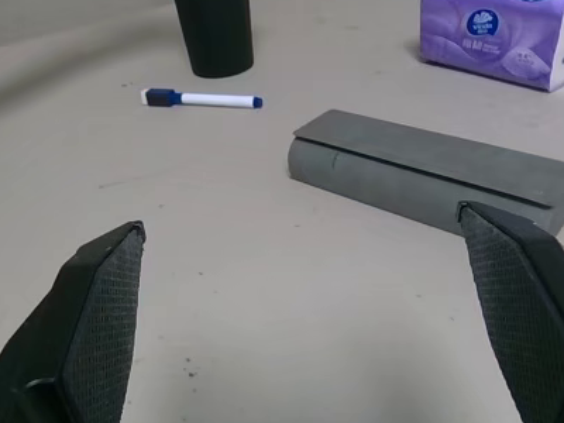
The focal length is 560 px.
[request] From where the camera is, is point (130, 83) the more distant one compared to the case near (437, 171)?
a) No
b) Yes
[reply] b
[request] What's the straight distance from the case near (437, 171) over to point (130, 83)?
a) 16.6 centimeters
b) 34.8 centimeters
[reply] b
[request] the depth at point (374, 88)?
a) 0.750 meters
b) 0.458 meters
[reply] b
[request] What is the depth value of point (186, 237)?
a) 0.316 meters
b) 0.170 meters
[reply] a
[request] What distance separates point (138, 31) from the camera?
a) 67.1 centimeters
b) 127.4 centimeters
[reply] a
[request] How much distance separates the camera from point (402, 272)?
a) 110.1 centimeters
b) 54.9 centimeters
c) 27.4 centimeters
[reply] c
